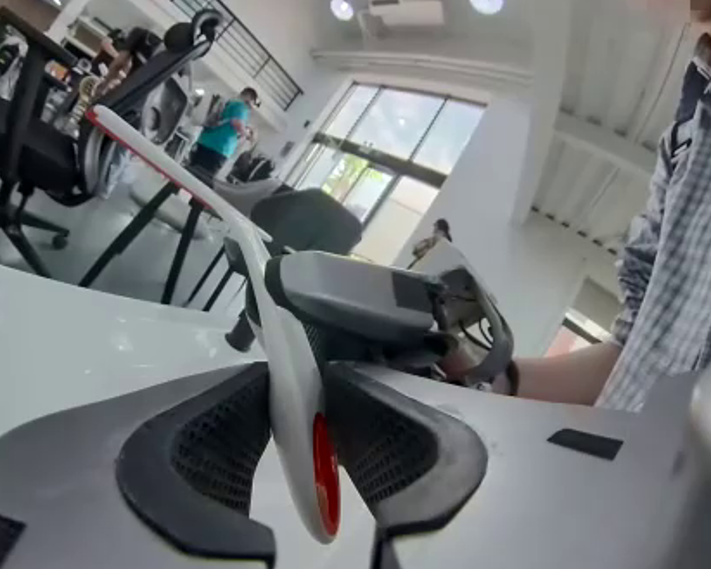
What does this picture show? A gripper holds a long, thin object above a table in a bright indoor room, with a person's arm nearby and other people and chairs in the background.
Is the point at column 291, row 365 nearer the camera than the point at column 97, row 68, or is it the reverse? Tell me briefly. That's the point at column 291, row 365.
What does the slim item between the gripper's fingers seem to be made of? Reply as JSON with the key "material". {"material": "plastic"}
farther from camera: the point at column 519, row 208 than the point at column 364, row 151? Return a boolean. false
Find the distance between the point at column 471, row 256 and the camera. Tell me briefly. Somewhere near 11.9 ft.
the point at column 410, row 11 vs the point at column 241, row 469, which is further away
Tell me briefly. The point at column 410, row 11, it's more distant.
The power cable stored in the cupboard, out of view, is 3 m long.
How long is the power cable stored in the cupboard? The power cable is 3 m long.
